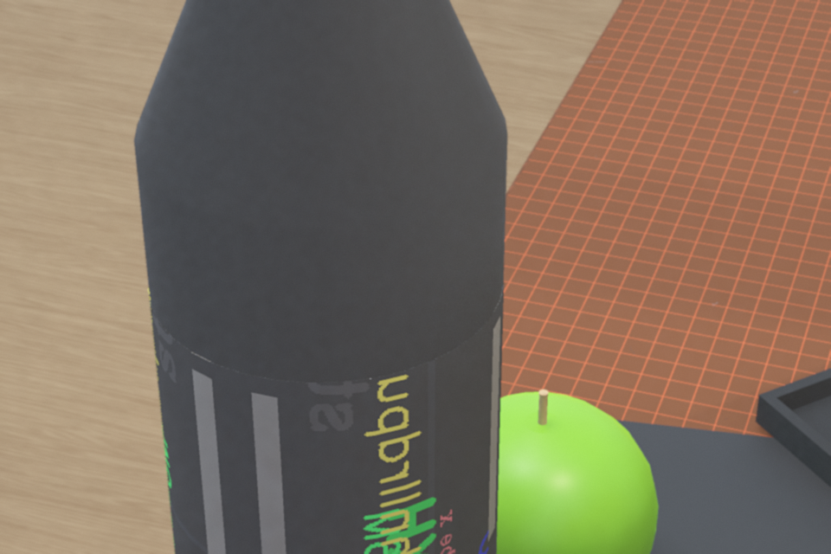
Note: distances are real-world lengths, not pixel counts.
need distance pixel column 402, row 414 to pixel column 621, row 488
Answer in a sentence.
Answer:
The real-world distance between pixel column 402, row 414 and pixel column 621, row 488 is approximately 0.133m.
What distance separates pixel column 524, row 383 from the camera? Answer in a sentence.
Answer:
From the viewpoint of this photo, pixel column 524, row 383 is 0.620m away.
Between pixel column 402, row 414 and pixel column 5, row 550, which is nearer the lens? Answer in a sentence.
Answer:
Of pixel column 5, row 550 and pixel column 402, row 414, the one in front from the camera's view is pixel column 402, row 414.
